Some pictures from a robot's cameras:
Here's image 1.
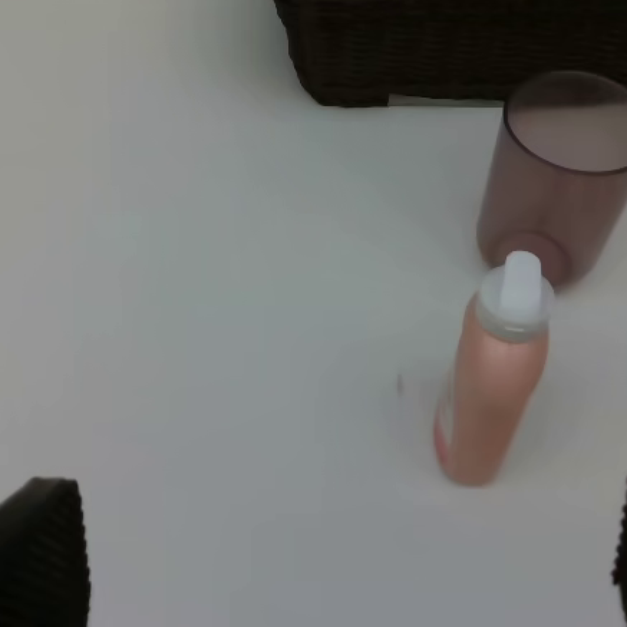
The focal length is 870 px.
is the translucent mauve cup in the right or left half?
right
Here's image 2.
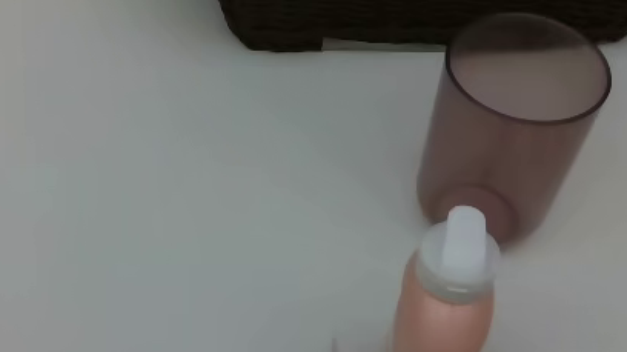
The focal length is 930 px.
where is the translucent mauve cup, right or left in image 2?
right
